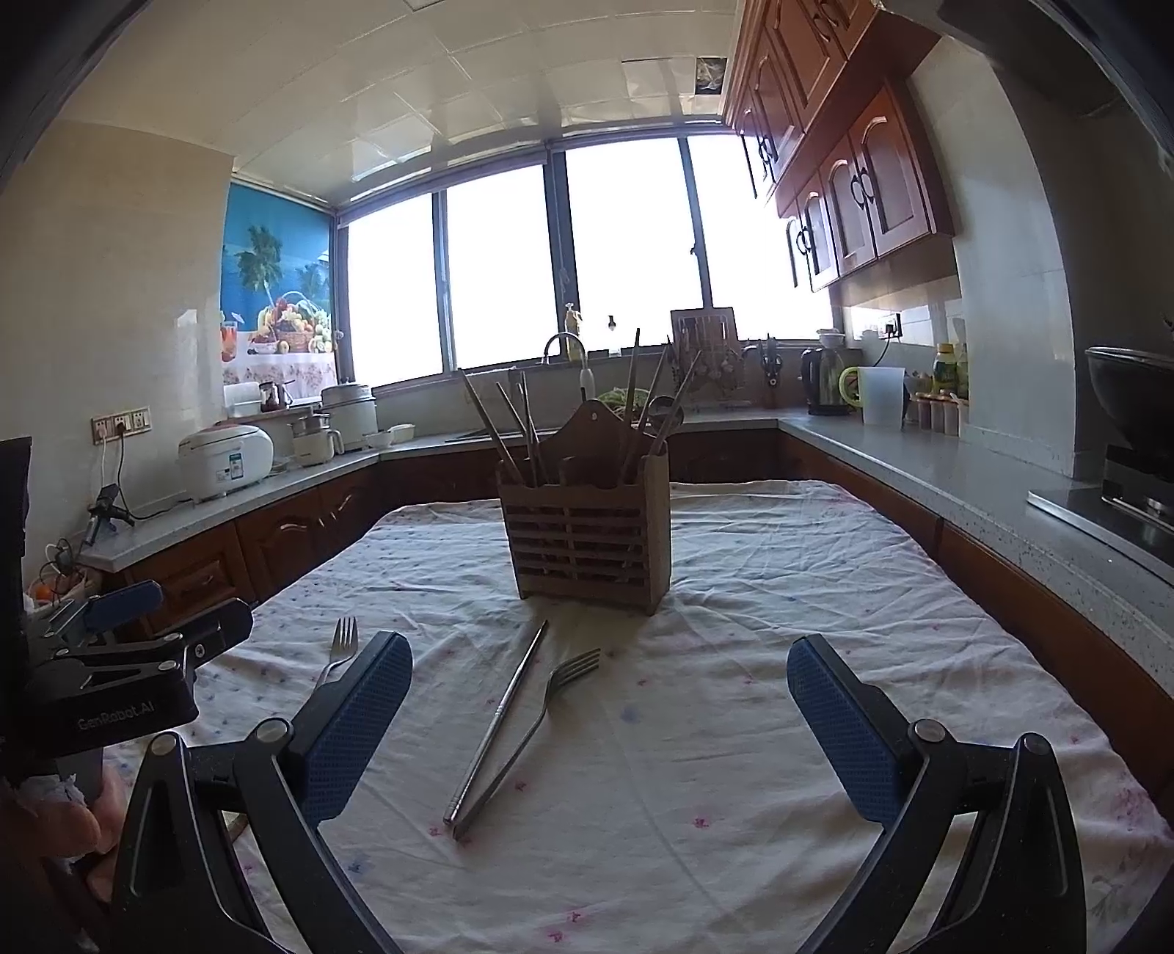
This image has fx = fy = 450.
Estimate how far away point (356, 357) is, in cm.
225.9
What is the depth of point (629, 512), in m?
0.373
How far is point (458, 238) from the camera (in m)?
2.029
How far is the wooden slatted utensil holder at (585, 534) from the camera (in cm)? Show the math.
True span ≈ 18.7 cm
Edge pixels: (581, 405), (587, 600)
Span in pixels = √((587 − 581)² + (600 − 405)²) = 195 px
Distance = focal length × true span / span in pixels = 450 × 18.7 / 195 = 43.2 cm
